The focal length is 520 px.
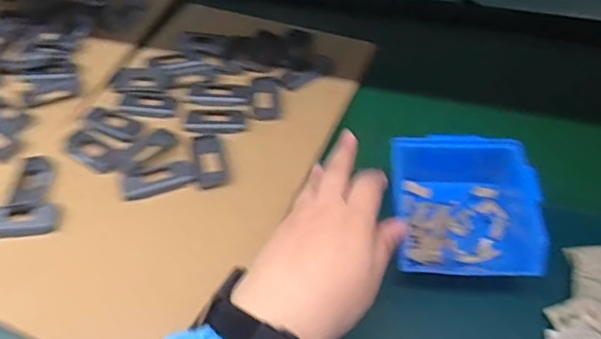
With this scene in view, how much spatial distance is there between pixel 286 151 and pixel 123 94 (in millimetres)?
224

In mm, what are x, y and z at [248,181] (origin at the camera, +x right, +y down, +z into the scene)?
(-58, 14, 569)

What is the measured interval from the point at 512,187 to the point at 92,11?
61.5 centimetres

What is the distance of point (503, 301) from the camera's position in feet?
1.487

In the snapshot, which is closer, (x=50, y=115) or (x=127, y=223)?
(x=127, y=223)

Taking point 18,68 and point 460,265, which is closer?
point 460,265

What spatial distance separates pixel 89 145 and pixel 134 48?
0.178 metres

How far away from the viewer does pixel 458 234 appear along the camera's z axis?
1.649 ft

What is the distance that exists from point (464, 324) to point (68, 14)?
67.1 centimetres

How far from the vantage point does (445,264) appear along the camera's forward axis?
0.481 meters

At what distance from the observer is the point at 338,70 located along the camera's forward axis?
0.687m

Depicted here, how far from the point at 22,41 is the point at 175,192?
365 millimetres

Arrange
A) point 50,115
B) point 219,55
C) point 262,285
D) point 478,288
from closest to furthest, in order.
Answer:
point 262,285
point 478,288
point 50,115
point 219,55

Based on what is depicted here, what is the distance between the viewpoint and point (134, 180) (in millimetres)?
556

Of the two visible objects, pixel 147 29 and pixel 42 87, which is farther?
pixel 147 29

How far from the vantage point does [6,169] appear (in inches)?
22.63

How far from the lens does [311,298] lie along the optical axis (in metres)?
0.320

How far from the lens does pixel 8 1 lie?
0.803 meters

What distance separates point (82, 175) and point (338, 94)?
1.011ft

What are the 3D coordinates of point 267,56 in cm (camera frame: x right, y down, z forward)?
(-4.3, -14.9, 68.3)

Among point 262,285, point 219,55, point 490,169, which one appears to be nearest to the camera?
point 262,285

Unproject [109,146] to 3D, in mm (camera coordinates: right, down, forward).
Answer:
(-218, -27, 589)

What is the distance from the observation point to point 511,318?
0.447 m
